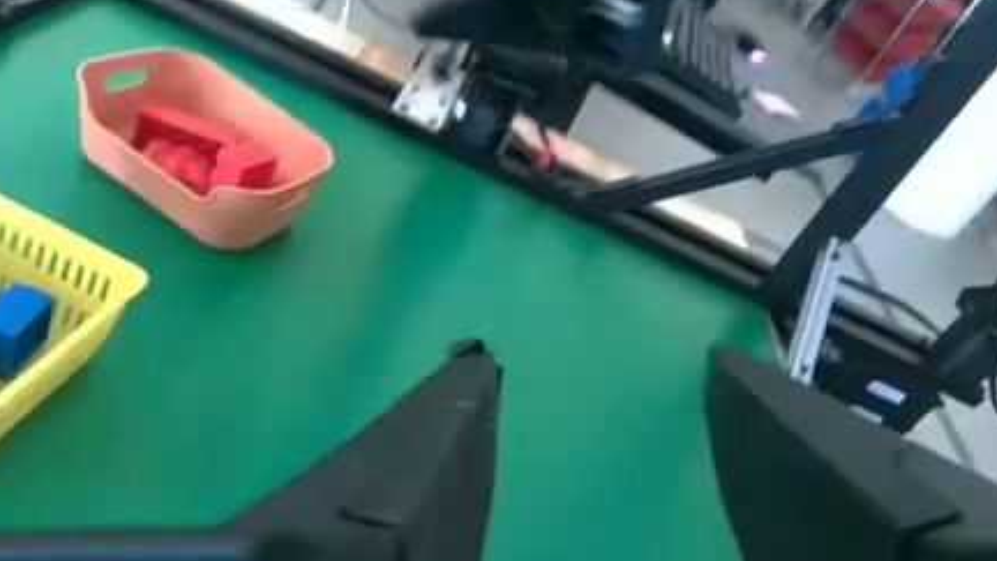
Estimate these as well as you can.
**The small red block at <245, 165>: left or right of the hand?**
Going by the photo, left.

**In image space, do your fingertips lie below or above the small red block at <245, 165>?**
In the photo, the fingertips are below the small red block at <245, 165>.

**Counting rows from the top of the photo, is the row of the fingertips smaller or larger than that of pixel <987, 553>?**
The row number is smaller for the fingertips.

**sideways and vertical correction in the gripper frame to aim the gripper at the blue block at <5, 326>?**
It's 26.0 cm left and 9.9 cm down.

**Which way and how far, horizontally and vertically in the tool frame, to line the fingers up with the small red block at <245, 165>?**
Shift 19.9 cm left and 6.0 cm down.

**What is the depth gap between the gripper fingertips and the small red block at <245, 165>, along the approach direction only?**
37.1 cm ahead.

